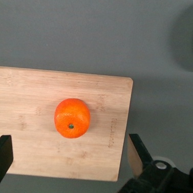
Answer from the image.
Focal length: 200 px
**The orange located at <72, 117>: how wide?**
2.6 inches

